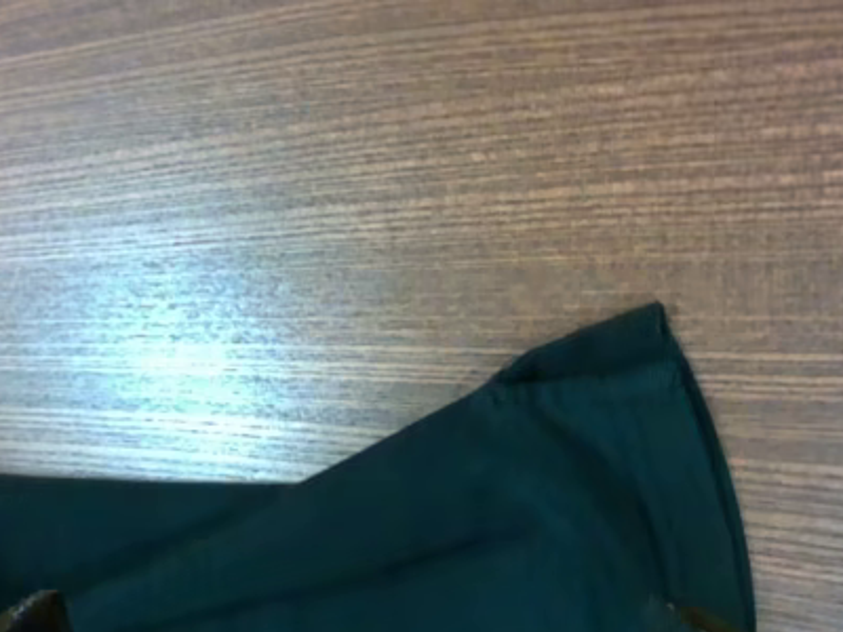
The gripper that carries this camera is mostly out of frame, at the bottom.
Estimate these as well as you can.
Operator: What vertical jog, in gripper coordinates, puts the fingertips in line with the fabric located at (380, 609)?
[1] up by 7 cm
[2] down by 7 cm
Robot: [2]
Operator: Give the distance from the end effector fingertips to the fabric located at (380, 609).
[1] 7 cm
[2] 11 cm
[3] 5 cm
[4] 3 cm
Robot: [2]
